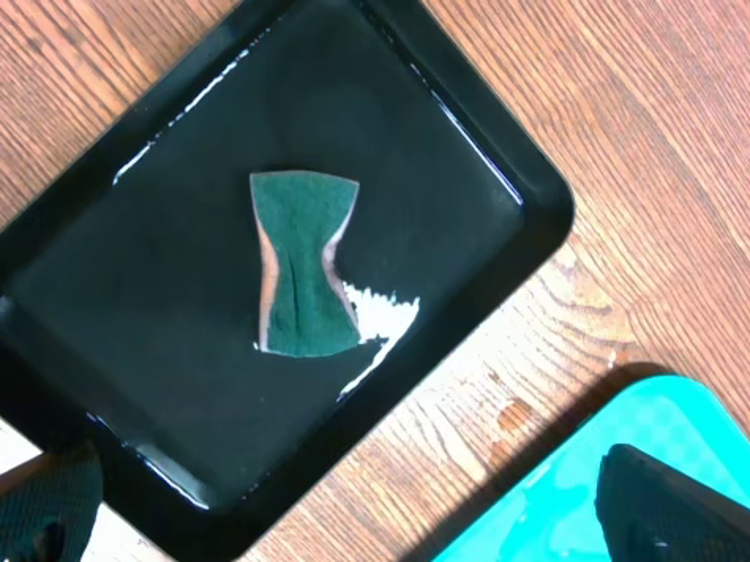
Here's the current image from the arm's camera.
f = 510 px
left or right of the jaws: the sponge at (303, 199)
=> left
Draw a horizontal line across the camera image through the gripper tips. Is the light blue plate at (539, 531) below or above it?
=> below
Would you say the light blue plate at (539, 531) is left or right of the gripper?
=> right
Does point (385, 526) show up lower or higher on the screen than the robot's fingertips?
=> lower
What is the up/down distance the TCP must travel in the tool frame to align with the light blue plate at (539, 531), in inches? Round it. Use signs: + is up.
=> -8
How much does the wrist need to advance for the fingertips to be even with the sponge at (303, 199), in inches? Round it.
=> 7
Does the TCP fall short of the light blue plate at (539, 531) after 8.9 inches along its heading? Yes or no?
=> no
